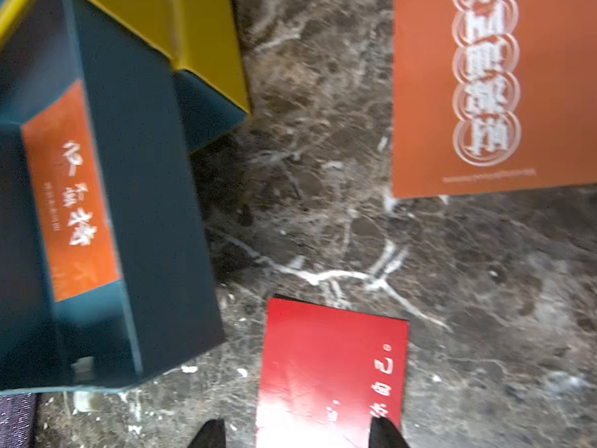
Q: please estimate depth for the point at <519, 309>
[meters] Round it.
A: 0.17 meters
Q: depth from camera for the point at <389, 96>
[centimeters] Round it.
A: 22 centimeters
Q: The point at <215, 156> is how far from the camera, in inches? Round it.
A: 11 inches
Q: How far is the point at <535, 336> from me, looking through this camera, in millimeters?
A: 165 millimeters
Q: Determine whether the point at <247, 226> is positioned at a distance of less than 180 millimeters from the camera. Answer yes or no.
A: No
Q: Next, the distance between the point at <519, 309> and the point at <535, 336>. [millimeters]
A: 14 millimeters
